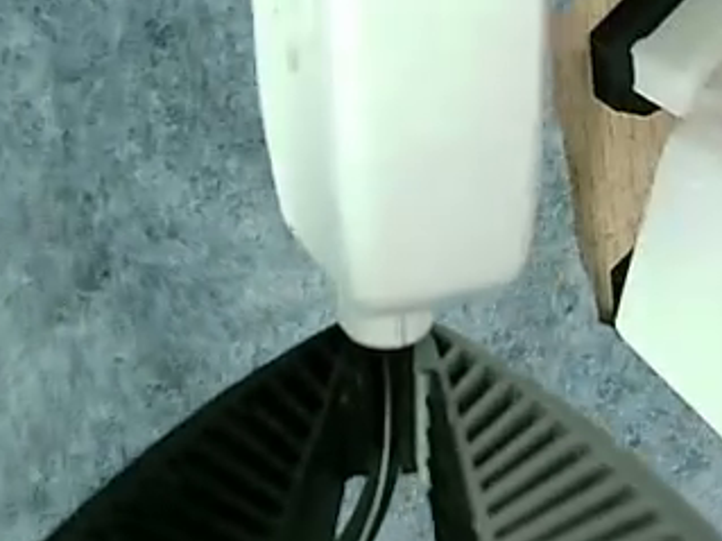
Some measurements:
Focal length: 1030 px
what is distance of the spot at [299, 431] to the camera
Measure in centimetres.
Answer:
11.2 centimetres
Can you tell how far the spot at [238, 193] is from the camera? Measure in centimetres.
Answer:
15.8 centimetres
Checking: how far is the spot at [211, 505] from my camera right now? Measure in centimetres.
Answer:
10.0 centimetres
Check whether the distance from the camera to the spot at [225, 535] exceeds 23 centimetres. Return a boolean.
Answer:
false
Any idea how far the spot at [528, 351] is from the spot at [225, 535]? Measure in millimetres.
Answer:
110 millimetres
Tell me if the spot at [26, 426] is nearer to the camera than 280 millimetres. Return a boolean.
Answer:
true
